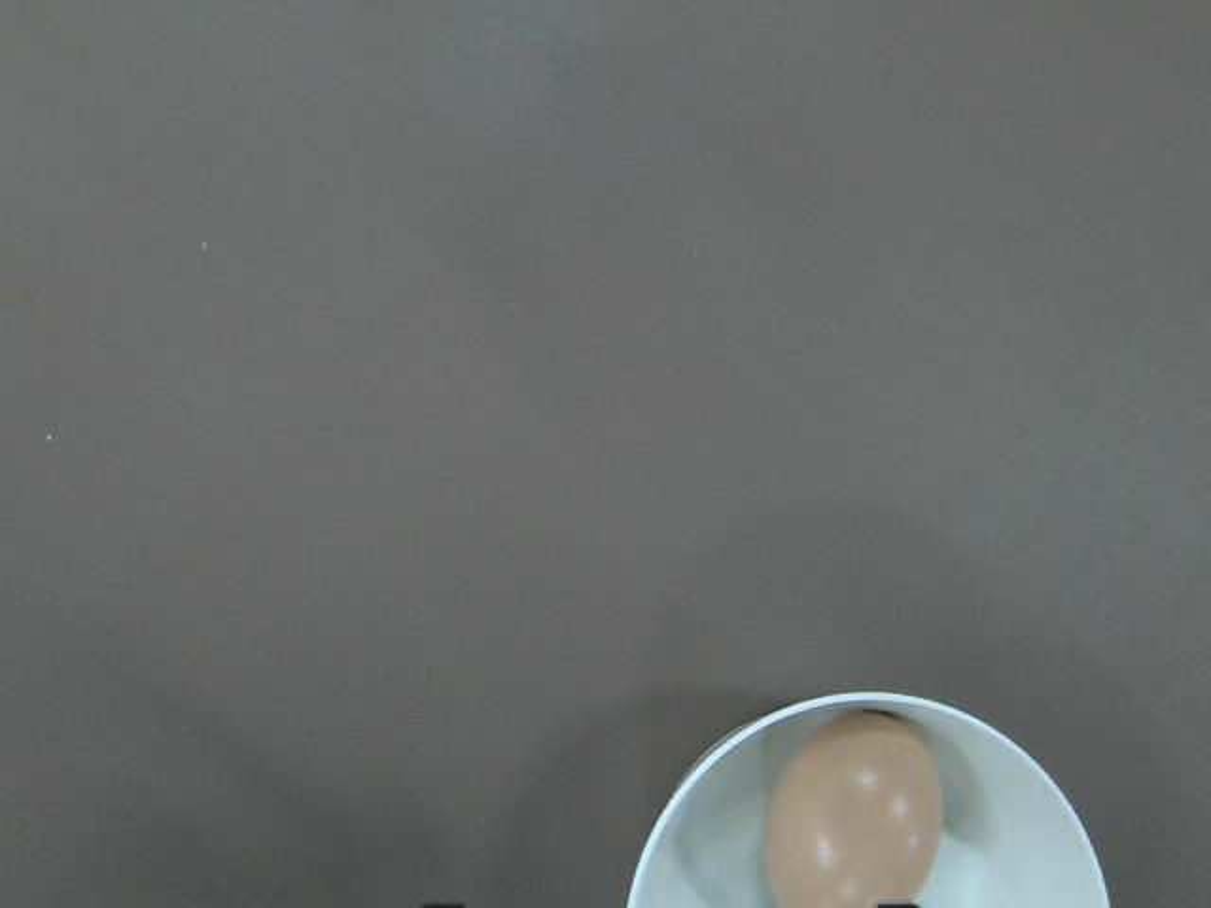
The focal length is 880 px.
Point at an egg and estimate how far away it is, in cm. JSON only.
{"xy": [856, 803], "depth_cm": 22.2}
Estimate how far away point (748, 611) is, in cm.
26.2
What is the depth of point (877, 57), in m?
0.283
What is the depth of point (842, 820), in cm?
22.2
